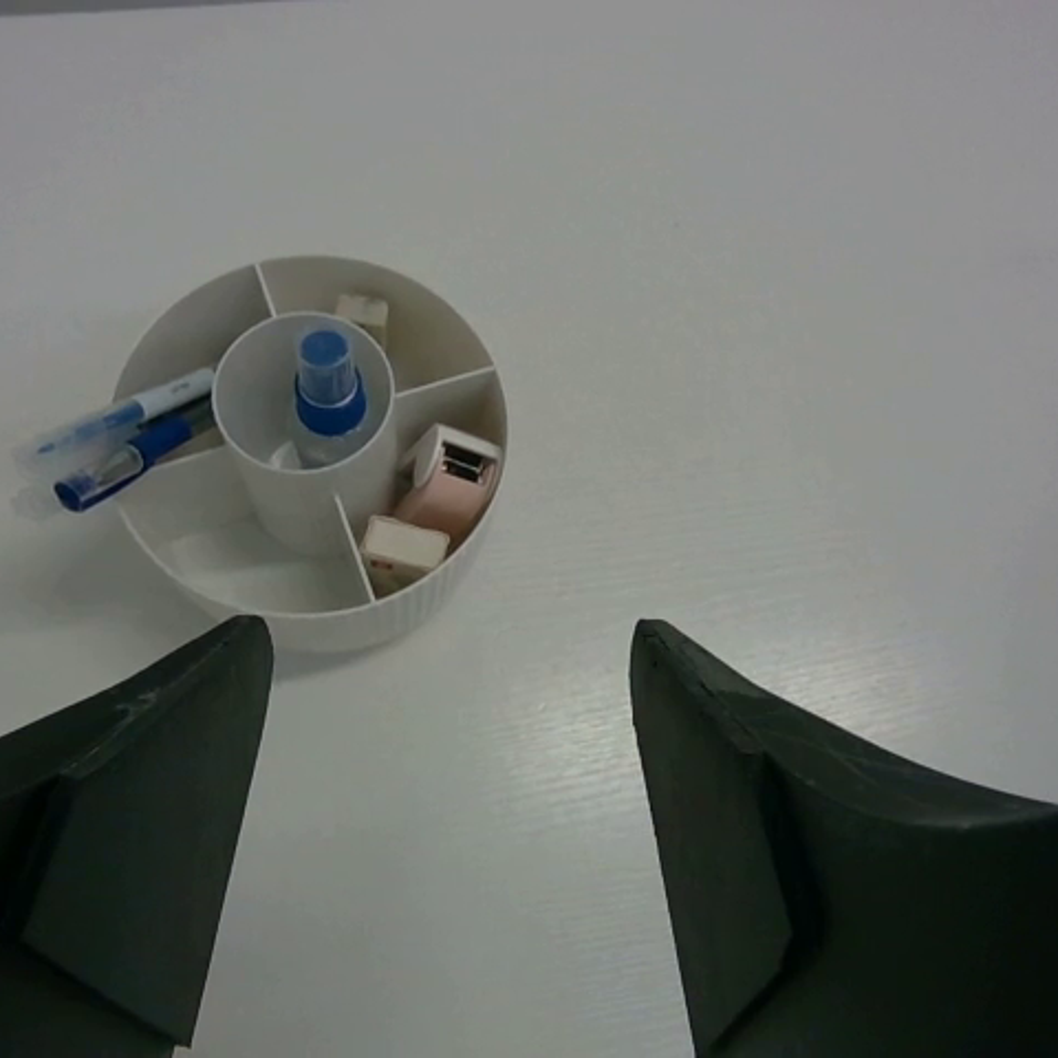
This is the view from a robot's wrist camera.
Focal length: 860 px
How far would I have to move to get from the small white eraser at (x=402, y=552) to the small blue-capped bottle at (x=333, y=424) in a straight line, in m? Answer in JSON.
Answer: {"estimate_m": 0.056}
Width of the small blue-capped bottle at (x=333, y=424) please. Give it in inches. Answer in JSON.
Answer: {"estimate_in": 0.9}
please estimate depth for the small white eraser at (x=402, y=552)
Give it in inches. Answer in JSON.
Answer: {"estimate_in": 12.4}
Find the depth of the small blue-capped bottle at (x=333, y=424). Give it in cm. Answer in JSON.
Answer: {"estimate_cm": 28.5}
